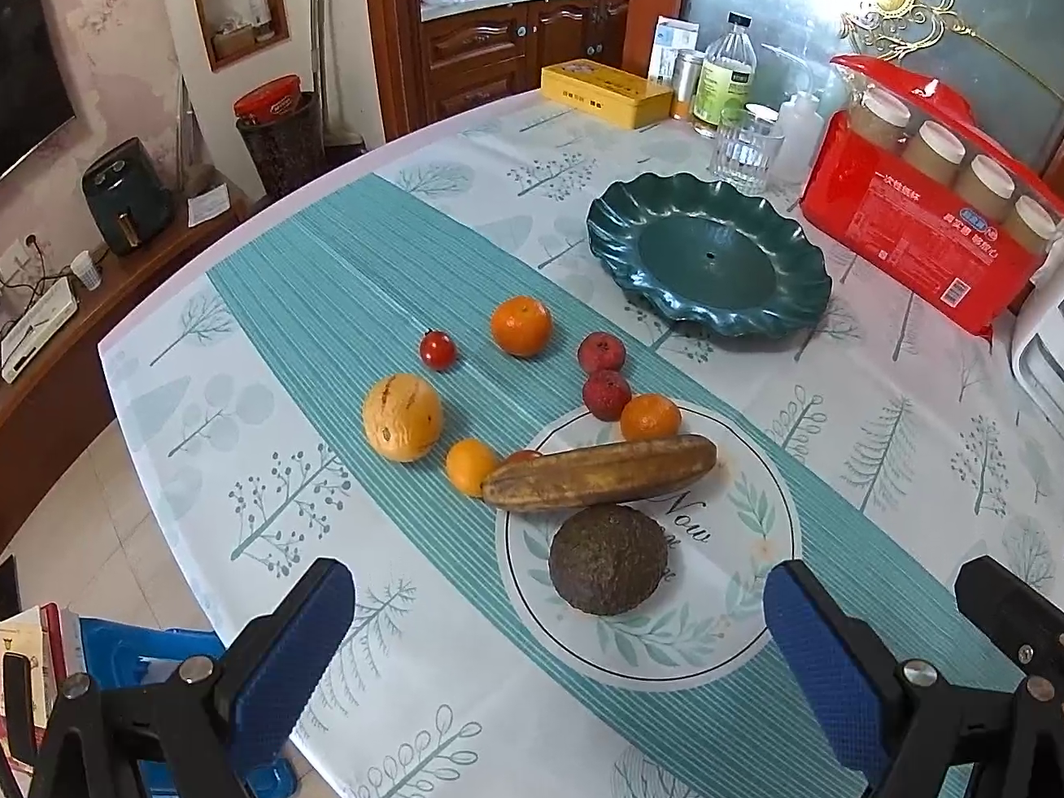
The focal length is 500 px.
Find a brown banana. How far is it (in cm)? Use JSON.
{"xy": [602, 473], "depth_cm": 26.4}
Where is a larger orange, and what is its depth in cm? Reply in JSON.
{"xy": [521, 326], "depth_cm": 35.2}
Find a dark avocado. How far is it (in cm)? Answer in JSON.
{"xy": [608, 560], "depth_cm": 23.9}
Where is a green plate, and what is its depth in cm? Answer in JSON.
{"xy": [720, 304], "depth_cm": 41.2}
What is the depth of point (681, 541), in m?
0.306
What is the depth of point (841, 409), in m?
0.369
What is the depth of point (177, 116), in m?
1.009
